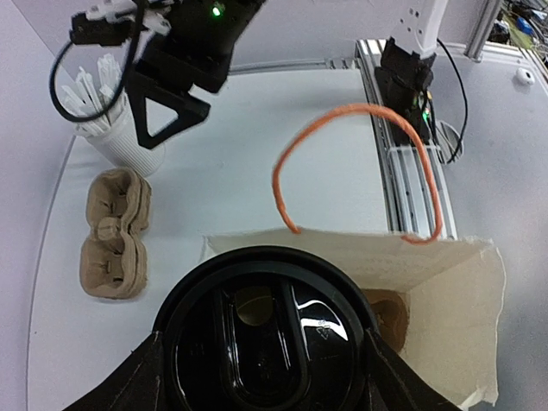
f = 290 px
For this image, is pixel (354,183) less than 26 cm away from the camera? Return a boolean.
false

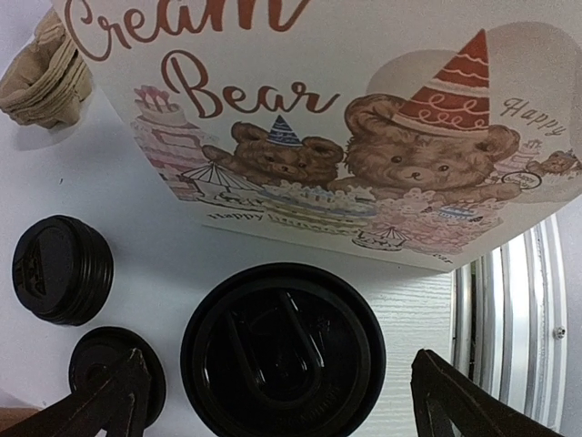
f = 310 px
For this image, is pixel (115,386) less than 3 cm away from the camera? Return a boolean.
false

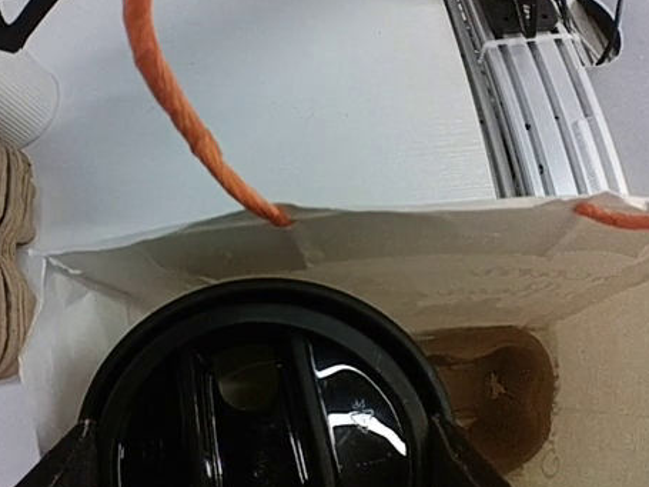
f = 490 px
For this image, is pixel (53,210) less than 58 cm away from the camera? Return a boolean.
true

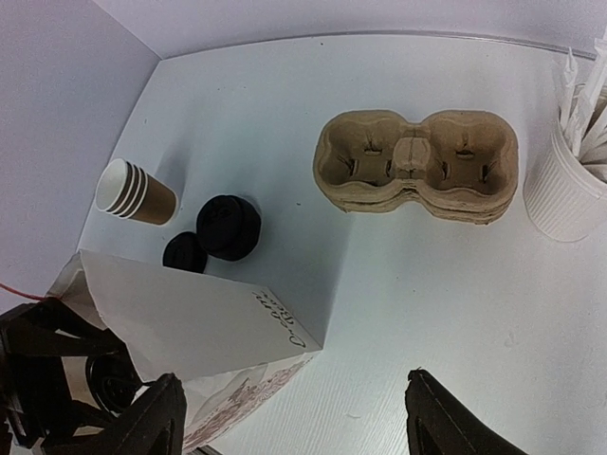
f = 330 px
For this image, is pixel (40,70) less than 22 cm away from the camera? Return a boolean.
false

